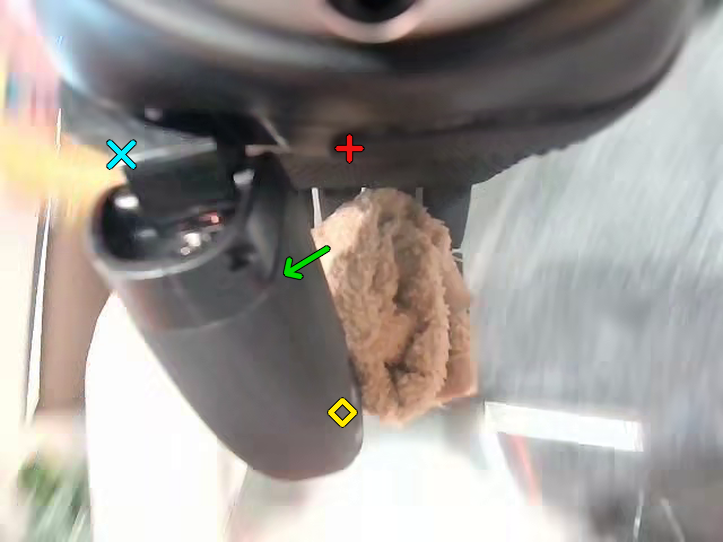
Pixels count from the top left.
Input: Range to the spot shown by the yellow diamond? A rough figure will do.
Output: 3 inches
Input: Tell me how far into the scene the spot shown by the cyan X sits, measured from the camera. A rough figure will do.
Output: 2 inches
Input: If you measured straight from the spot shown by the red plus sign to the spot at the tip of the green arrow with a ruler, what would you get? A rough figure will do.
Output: 1 inch
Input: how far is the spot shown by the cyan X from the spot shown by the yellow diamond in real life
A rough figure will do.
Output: 3 inches
